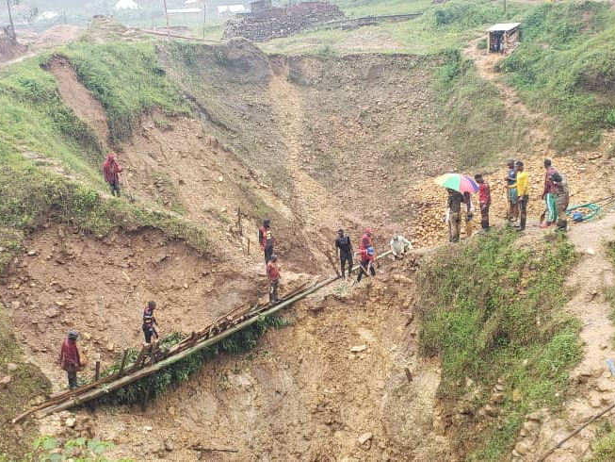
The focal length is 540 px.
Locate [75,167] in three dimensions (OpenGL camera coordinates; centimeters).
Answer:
(-625, 172, -1471)

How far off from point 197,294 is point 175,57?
15.0m

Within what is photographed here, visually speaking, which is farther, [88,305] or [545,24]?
[545,24]

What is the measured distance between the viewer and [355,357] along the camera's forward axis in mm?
11996

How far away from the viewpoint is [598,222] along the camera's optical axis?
34.4 ft

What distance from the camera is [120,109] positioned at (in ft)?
60.5

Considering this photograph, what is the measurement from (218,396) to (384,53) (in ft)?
69.6

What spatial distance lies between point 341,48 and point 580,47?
43.4 feet

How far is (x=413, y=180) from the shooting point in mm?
21223

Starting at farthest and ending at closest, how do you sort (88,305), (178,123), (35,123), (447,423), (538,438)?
(178,123) > (35,123) > (88,305) > (447,423) > (538,438)

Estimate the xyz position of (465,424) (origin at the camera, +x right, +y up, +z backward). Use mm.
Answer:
(2721, -3327, -9154)

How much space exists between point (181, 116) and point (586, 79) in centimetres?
1462

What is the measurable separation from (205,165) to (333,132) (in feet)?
25.5

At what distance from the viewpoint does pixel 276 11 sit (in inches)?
1487

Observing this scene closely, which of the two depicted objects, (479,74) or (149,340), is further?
(479,74)

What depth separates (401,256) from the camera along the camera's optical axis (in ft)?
42.0

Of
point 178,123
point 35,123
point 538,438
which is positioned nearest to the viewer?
point 538,438

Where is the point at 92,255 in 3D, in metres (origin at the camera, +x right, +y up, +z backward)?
(-5.02, -0.58, -12.72)

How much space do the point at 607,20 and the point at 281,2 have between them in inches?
1846

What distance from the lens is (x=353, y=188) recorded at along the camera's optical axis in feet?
72.3

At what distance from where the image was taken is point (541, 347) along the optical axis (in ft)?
28.2

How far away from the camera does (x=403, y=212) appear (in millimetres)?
19805
